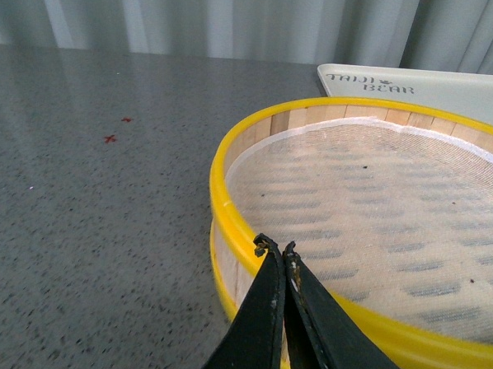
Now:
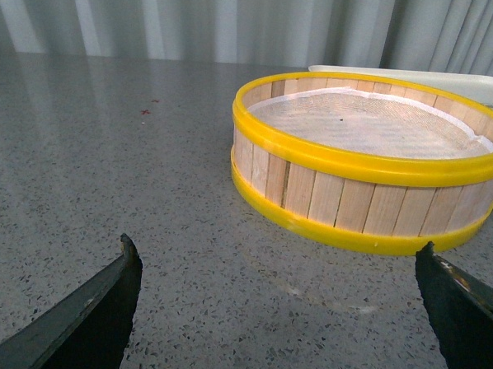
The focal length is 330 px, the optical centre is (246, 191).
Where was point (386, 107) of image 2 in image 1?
[424, 146]
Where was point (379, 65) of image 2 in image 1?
[401, 60]
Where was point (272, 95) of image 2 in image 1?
[272, 132]
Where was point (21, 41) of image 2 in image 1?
out of view
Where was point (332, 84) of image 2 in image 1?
[353, 113]
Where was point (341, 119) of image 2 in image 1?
[365, 166]
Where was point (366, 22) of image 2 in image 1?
[387, 12]
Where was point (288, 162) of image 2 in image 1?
hidden
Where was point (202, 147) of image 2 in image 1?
[176, 203]
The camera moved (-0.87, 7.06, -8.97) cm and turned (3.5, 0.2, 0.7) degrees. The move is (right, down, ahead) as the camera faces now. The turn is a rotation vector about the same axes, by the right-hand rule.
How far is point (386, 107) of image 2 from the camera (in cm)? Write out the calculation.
Same point in image 1: (424, 146)
Lens distortion: small
With the camera's turn undone = (424, 146) rotated by (-3.5, -0.2, -0.7) degrees = (421, 164)
Disparity in y = 164 - 107 = 57 px
Pixels from centre = 164 - 191 = -27 px
Depth = (focal length · move down - pixels from centre · move ahead) / disparity = (330 · 7.06 - (-27) · (-8.97)) / 57 = (2329.8 - 242.19) / 57 = 2087.61 / 57 = 36.6 cm
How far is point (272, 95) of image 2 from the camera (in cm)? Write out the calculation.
Same point in image 1: (272, 132)
Lens distortion: small
With the camera's turn undone = (272, 132) rotated by (-3.5, -0.2, -0.7) degrees = (270, 152)
Disparity in y = 152 - 95 = 57 px
Pixels from centre = 152 - 191 = -39 px
Depth = (focal length · move down - pixels from centre · move ahead) / disparity = (330 · 7.06 - (-39) · (-8.97)) / 57 = (2329.8 - 349.83) / 57 = 1979.97 / 57 = 34.7 cm
